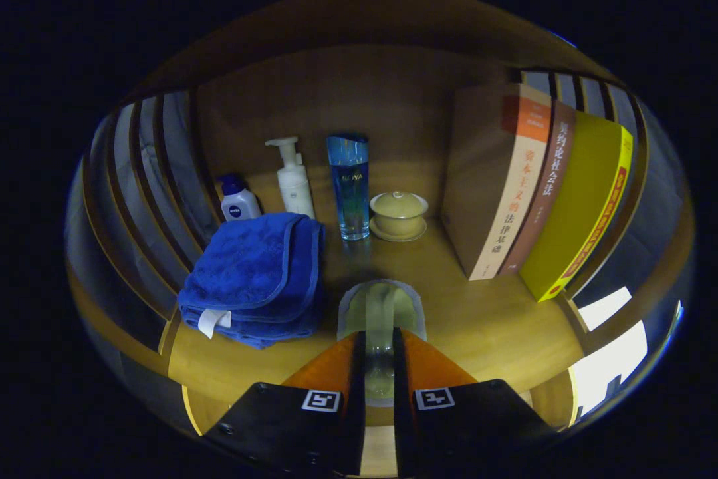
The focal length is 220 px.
Which appears later when sweeping across the photo from right to left, the tall blue bottle at 345,145 or the dark blue cap at 233,183? the dark blue cap
If a robot told to pick up whichever of the dark blue cap at 233,183 or the tall blue bottle at 345,145 is on the right grabbed the wrong one, which did it grab? the dark blue cap
